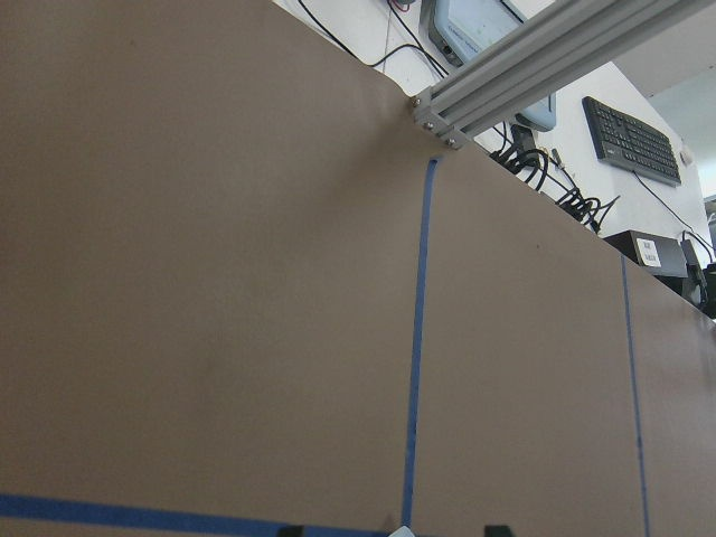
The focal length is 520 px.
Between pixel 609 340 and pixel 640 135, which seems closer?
pixel 609 340

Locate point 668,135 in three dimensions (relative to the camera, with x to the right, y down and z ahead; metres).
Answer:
(0.864, -0.379, 1.447)

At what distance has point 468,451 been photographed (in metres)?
0.443

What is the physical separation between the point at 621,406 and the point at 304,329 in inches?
18.57

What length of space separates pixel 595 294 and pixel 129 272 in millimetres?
577

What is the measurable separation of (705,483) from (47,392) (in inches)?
33.58

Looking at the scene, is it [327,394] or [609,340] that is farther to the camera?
[609,340]

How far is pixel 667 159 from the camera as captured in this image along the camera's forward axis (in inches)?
51.85

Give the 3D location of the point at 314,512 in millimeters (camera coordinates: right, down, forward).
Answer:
(-28, 156, 336)

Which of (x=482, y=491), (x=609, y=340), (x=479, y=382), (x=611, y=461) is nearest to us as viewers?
(x=482, y=491)

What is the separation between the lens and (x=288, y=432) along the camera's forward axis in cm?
33.8

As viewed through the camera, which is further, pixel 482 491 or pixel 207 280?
pixel 482 491

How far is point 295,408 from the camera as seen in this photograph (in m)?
0.346

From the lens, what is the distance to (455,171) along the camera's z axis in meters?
0.542

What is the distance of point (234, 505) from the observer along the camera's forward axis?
30.5 cm

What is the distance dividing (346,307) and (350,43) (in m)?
0.406

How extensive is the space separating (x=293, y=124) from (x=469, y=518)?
13.69 inches

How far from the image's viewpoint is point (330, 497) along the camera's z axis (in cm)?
34.6

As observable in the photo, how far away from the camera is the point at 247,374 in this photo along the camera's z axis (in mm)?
331

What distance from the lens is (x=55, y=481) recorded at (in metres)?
0.252

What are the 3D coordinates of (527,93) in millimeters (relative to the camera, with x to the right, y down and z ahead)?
(152, -160, 467)

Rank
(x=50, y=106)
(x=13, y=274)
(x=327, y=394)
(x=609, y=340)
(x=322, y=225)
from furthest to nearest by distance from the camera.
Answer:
(x=609, y=340)
(x=322, y=225)
(x=327, y=394)
(x=50, y=106)
(x=13, y=274)

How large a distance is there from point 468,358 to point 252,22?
1.115ft
